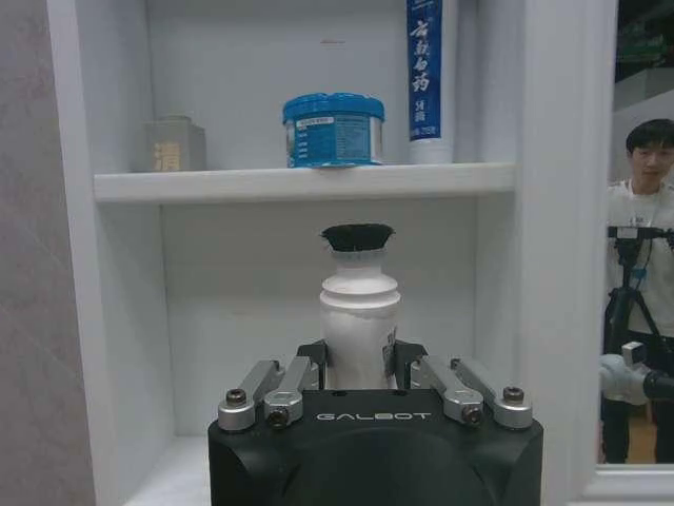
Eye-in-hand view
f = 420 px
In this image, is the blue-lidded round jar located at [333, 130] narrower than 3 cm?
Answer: No
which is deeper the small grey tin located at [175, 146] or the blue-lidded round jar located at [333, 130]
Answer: The small grey tin
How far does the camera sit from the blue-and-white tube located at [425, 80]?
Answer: Approximately 30.3 cm
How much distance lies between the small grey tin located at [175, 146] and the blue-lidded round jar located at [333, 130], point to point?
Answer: Approximately 11.7 cm
